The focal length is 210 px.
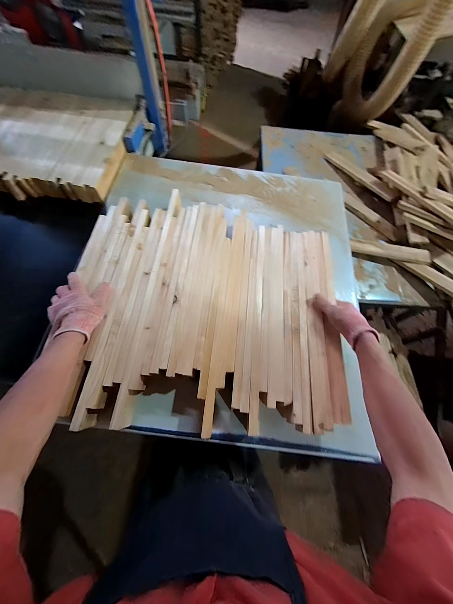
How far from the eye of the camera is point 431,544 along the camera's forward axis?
0.21 meters

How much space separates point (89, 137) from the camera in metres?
0.79

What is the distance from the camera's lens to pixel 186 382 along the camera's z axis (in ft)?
1.69

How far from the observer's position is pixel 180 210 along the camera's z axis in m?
0.65

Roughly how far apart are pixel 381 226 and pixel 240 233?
86.3cm

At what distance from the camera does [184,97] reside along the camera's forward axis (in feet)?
4.54

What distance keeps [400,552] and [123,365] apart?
0.49 m

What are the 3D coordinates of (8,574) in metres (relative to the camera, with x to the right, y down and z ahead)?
(-0.200, 0.249, 0.195)

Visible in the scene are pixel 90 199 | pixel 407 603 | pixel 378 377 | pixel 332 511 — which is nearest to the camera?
pixel 407 603

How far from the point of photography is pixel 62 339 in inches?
15.67

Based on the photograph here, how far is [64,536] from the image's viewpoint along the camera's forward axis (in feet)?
3.66

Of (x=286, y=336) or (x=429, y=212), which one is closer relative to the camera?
(x=286, y=336)

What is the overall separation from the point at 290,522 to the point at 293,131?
7.497ft

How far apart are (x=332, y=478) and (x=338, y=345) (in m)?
1.18

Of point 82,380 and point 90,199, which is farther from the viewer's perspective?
point 90,199

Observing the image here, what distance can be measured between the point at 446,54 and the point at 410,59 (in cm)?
29.4

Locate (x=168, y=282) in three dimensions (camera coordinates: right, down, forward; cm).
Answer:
(-14.9, -5.0, 55.1)

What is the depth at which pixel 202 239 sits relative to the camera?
610mm

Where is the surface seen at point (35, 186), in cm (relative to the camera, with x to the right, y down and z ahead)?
(-63.7, -38.5, 71.1)

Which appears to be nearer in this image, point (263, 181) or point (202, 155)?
point (263, 181)

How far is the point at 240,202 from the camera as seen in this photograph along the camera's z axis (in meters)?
0.76

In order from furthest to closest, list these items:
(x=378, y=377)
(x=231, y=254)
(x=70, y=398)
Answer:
1. (x=231, y=254)
2. (x=70, y=398)
3. (x=378, y=377)

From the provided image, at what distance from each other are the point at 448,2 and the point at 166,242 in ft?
5.67
